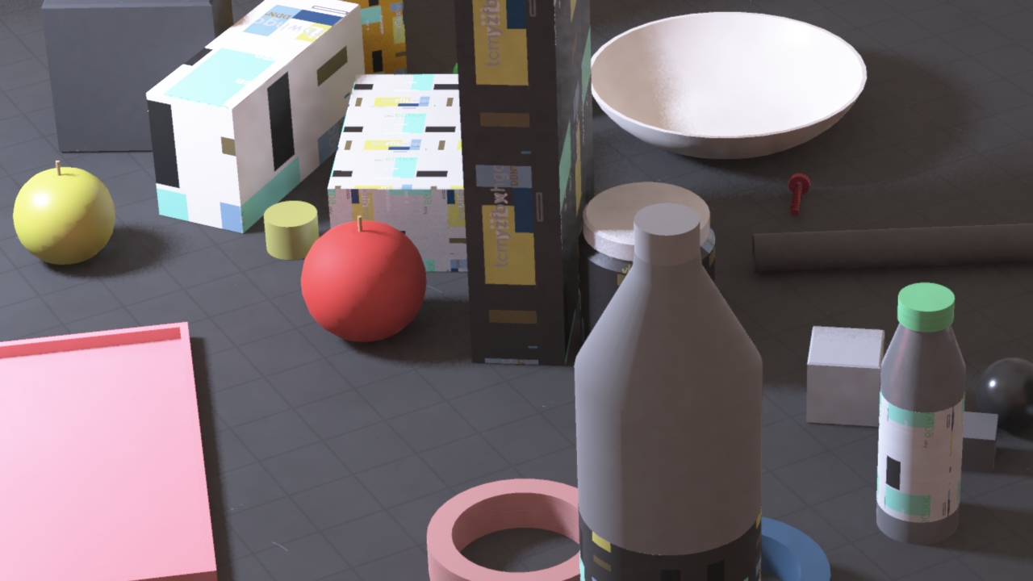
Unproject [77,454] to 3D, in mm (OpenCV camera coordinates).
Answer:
(-259, 97, 1772)

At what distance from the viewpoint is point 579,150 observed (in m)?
1.887

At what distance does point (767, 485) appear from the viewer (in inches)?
67.94

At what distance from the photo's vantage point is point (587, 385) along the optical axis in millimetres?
1388

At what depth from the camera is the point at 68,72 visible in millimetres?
2072

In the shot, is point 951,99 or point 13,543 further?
point 951,99

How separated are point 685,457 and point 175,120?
0.696 meters

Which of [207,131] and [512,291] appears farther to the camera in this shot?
[207,131]

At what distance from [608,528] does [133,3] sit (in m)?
0.766

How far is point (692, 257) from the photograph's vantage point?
1.363 metres

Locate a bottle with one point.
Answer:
(669, 421)

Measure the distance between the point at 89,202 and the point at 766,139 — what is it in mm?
450

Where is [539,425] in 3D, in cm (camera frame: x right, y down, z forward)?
(1.4, 8.0, 178.7)

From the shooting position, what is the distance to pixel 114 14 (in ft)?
6.720

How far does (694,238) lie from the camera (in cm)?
136.0

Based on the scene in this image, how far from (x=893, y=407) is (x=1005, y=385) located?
133 millimetres

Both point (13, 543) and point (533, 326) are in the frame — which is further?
point (533, 326)

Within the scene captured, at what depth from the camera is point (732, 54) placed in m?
2.162
